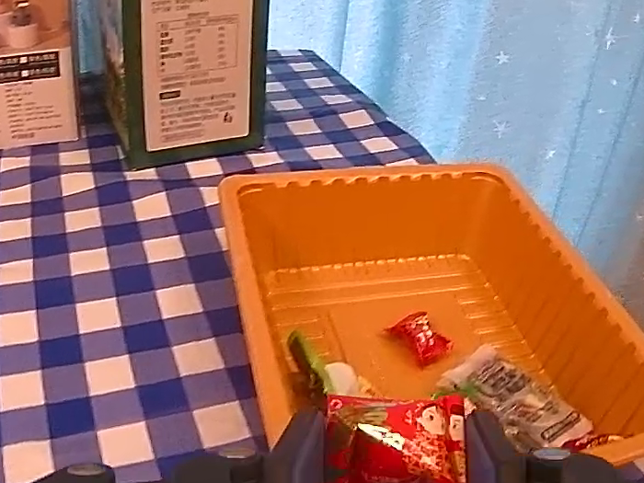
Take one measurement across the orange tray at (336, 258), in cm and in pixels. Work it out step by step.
Physical size ≈ 22.5 cm
Opposite edges: (236, 294), (632, 319)
Size in pixels = √((632 − 236)² + (319 − 294)²) = 397 px
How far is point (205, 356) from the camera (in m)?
0.406
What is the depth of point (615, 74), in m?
1.009
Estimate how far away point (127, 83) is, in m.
0.514
